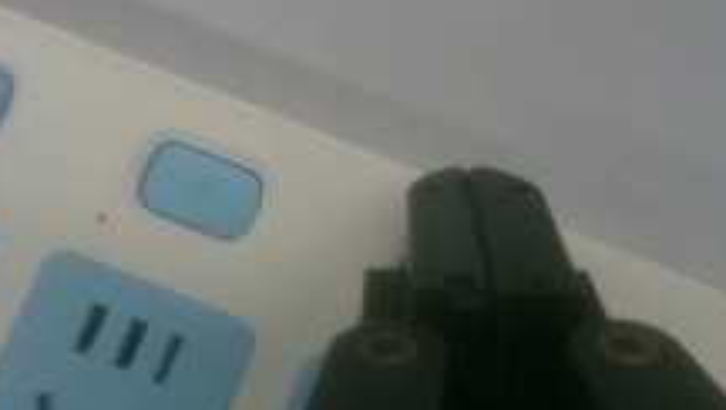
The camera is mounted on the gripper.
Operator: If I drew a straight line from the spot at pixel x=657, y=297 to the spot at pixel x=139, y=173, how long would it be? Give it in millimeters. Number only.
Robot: 83
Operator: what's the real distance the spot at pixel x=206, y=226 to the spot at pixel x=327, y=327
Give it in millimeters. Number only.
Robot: 24
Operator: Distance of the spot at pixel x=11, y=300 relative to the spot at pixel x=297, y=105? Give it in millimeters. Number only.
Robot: 63
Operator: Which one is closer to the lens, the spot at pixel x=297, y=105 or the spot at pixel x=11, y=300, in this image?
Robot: spot at pixel x=11, y=300
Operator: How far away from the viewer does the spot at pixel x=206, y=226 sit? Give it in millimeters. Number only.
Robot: 113
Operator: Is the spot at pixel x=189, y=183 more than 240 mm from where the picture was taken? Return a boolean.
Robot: false
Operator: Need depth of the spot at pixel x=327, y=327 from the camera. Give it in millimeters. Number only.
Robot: 112
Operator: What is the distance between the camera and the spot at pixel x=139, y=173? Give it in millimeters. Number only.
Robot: 114
